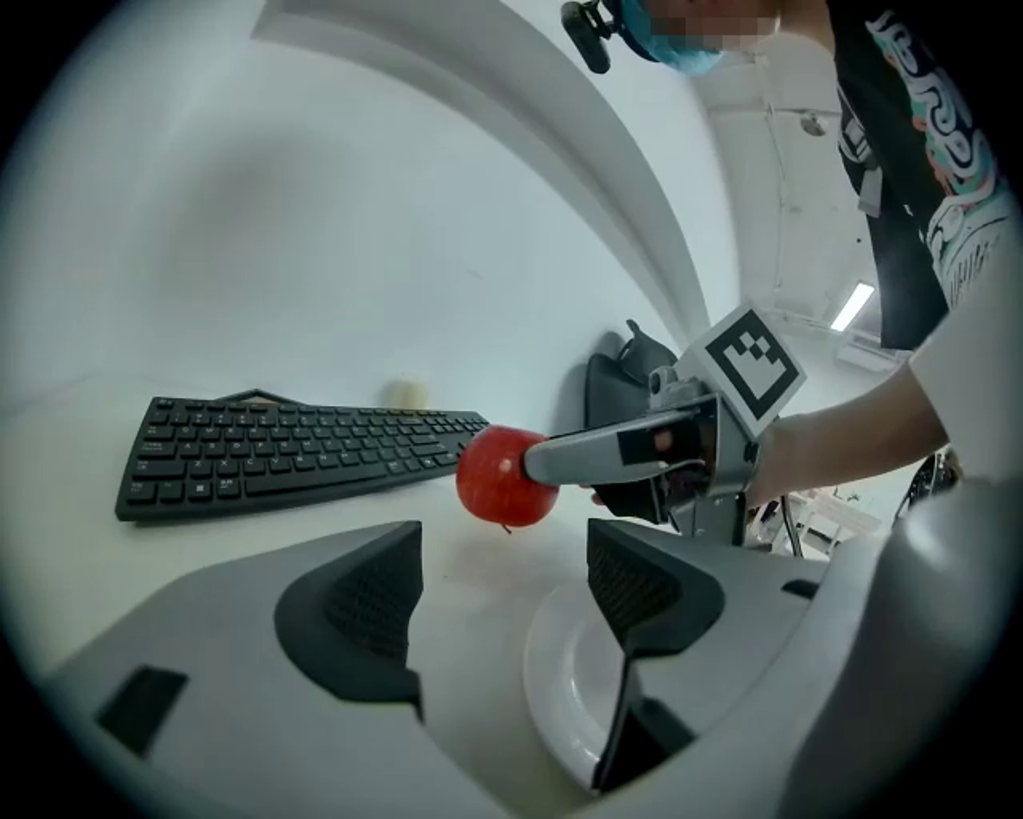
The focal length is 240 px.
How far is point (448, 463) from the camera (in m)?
0.264
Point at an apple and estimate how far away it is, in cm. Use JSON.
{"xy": [505, 475], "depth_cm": 14.6}
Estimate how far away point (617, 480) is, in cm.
12.7
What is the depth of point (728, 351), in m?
0.107
